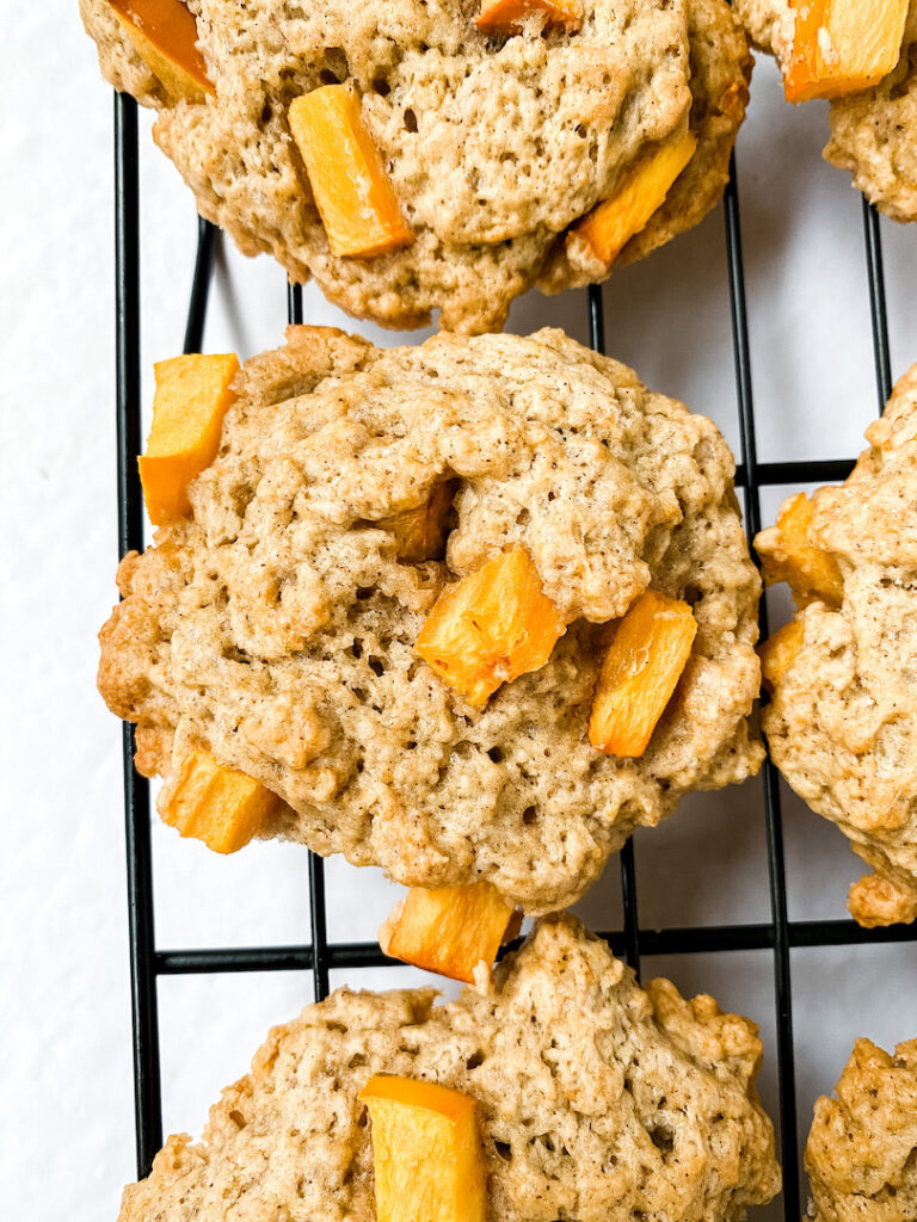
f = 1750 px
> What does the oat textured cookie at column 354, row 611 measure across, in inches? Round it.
The oat textured cookie at column 354, row 611: about 3 in.
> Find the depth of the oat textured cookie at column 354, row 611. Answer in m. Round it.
Its depth is about 0.19 m.
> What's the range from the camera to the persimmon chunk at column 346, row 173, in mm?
Approximately 197 mm.
